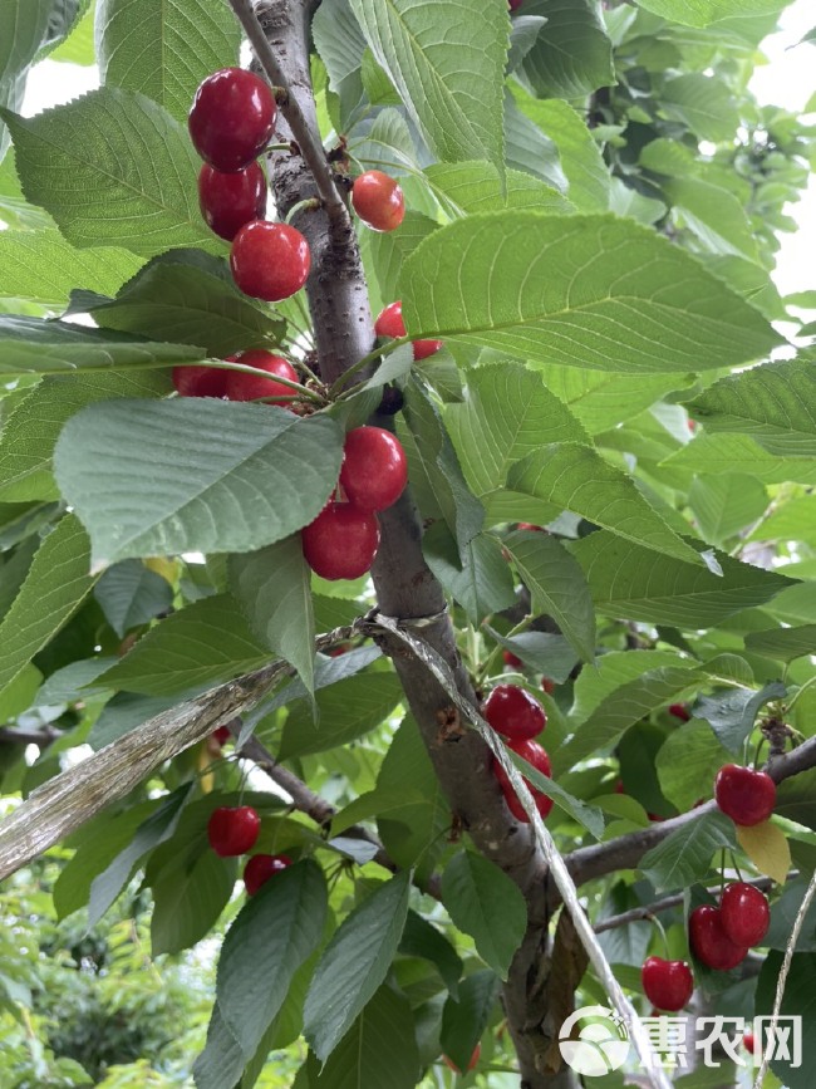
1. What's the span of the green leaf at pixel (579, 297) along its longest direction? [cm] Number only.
8.9
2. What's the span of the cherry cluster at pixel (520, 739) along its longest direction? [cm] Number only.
4.9
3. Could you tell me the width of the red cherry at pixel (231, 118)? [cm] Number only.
2.2
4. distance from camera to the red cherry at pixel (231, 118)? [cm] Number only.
40.3
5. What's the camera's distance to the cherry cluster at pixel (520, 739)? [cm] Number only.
55.0
